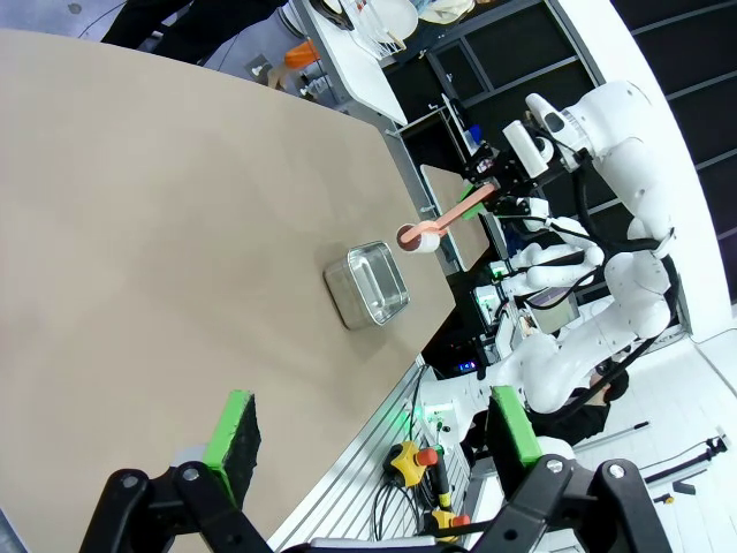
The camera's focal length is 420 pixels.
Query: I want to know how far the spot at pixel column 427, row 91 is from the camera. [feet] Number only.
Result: 13.0
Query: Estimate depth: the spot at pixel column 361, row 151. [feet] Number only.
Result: 3.3
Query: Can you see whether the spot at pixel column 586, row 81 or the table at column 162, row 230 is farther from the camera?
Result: spot at pixel column 586, row 81
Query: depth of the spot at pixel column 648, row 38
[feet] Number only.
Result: 9.7
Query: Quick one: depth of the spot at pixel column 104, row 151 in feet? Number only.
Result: 1.2
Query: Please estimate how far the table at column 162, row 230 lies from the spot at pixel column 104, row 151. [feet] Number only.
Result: 0.4
